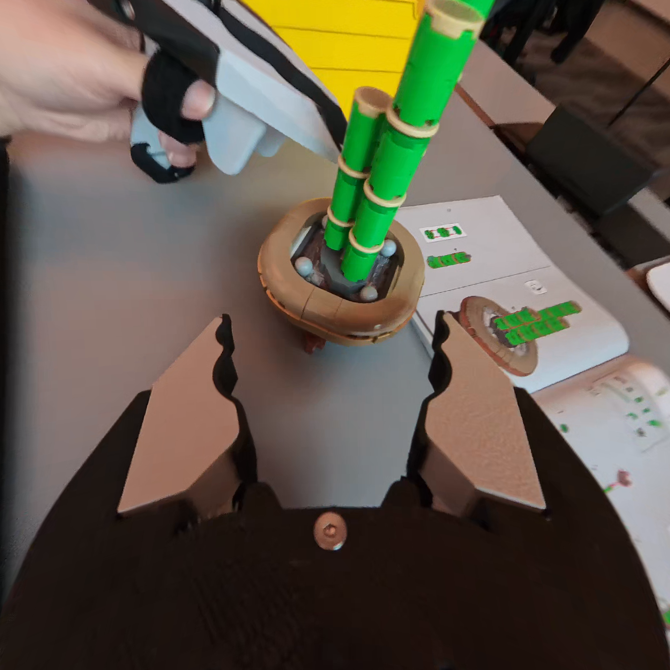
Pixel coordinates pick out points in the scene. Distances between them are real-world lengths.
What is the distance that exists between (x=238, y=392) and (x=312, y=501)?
7.4 cm

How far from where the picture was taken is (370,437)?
0.567ft

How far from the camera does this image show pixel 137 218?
21.2 cm

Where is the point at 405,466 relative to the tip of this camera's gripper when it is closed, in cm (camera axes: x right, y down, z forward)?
(4.3, 9.1, 1.3)

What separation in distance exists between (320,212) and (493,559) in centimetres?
17.3

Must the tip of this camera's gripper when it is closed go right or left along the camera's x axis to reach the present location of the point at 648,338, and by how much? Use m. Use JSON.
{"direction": "right", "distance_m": 0.284}

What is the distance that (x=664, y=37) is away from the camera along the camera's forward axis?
3.596 meters

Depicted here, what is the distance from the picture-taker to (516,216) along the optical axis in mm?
302

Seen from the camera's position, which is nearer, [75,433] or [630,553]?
[630,553]

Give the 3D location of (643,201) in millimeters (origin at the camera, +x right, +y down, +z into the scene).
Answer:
(402, -174, 366)

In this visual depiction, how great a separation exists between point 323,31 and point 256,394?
0.301m

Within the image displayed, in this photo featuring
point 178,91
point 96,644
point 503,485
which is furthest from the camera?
point 178,91

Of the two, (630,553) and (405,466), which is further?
(405,466)

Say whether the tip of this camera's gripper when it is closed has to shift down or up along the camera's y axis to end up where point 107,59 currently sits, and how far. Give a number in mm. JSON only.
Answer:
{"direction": "up", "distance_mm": 126}

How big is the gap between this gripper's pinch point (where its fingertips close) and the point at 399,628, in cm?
12.6

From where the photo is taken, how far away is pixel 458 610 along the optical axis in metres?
0.041

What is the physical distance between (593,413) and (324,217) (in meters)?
0.229

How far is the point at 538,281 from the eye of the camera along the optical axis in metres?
0.259

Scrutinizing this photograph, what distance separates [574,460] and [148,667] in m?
0.087

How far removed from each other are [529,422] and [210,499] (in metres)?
0.082

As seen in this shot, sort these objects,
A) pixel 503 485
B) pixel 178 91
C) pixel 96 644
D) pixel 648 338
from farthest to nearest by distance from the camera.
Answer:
1. pixel 648 338
2. pixel 178 91
3. pixel 503 485
4. pixel 96 644

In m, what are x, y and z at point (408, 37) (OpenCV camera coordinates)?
(0.068, -0.276, 0.261)

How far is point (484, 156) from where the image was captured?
34.5 centimetres

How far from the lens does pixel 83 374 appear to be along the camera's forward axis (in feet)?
0.521

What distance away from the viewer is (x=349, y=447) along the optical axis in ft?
0.551

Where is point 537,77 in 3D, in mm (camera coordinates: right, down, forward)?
(1788, -2269, 2482)

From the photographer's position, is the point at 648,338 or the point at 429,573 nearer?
the point at 429,573
